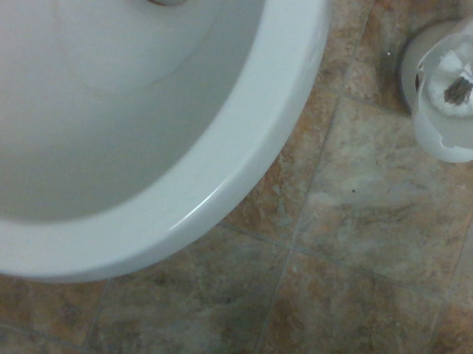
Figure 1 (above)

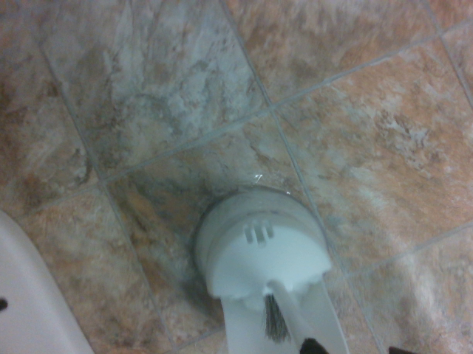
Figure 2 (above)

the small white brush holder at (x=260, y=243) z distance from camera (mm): 303
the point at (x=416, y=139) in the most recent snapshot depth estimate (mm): 474
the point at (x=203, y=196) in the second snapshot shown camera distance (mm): 475
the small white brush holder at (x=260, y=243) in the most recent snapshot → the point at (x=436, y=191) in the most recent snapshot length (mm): 258
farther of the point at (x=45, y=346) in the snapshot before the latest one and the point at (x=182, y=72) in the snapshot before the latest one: point at (x=45, y=346) in the snapshot before the latest one
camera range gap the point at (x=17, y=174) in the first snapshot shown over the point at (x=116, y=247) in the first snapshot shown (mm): 79
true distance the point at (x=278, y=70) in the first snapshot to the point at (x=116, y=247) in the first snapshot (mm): 169
